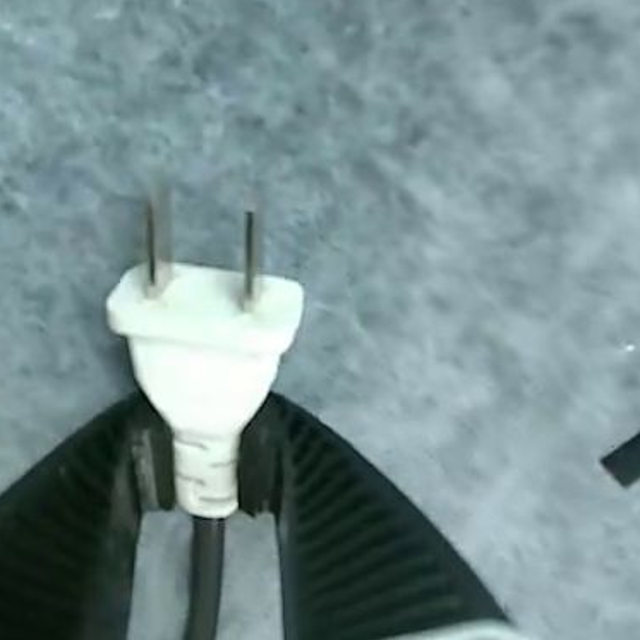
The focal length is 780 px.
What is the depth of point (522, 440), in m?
0.130
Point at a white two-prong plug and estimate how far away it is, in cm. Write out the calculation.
Pixel: (210, 333)
Endpoints: (110, 324), (274, 380)
Size in the image = sqrt((274 - 110)^2 + (380 - 324)^2) = 173 px
Physical size: about 2.4 cm
Distance from the camera = focal length * physical size / size in the image = 780 * 2.4 / 173 = 10.8 cm
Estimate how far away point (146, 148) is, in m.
0.110
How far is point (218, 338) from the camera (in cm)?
10.5
